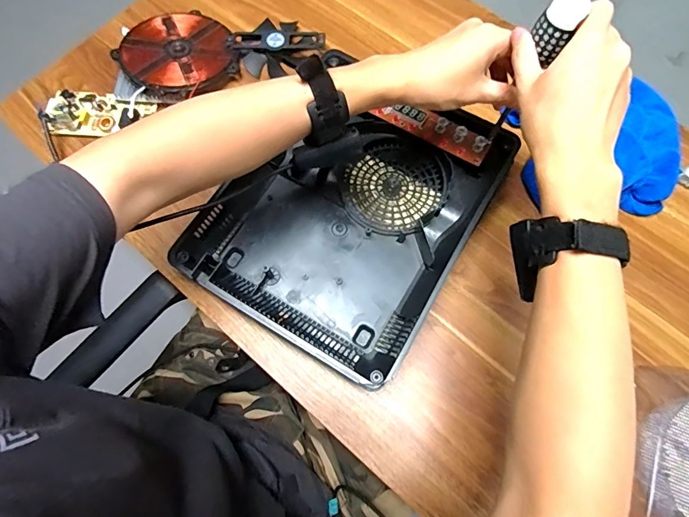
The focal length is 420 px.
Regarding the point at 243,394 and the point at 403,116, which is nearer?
the point at 403,116

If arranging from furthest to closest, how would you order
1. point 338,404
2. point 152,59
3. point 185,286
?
point 152,59
point 185,286
point 338,404

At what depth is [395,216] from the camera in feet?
1.663

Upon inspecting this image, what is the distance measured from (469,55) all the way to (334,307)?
28.5 cm

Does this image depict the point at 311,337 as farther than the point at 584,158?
Yes

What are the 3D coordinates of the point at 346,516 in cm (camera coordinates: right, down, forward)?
(0.3, 34.7, 55.8)

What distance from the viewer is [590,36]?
1.021ft

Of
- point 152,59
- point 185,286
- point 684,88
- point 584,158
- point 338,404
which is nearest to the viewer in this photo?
point 584,158

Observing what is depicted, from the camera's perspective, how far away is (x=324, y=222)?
502 millimetres

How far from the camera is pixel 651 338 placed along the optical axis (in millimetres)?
470

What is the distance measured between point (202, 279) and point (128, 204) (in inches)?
5.72

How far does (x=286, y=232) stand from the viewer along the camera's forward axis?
0.501m

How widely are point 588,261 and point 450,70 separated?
8.00 inches

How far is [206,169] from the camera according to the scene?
0.352 metres

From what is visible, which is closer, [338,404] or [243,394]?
[338,404]

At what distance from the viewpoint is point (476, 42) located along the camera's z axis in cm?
36.4

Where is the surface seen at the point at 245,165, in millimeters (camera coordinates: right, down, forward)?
(-88, -82, 369)

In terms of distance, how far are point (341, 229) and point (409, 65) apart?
0.652ft

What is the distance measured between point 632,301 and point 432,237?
250 mm

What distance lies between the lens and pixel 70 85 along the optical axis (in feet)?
2.024

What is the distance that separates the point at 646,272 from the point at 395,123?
35.6 cm

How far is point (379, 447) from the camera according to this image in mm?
443

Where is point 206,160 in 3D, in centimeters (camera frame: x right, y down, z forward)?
(-11.5, -8.2, 34.7)
